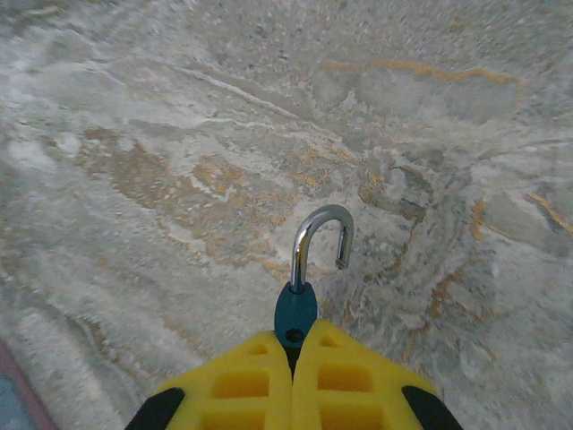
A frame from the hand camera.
| the spot at pixel (x=330, y=253) distance from lens | 13.9 cm. |
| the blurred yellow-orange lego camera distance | Not in this picture. |
| marble worktop pixel | (x=134, y=180) |
| teal padlock pixel | (x=295, y=310) |
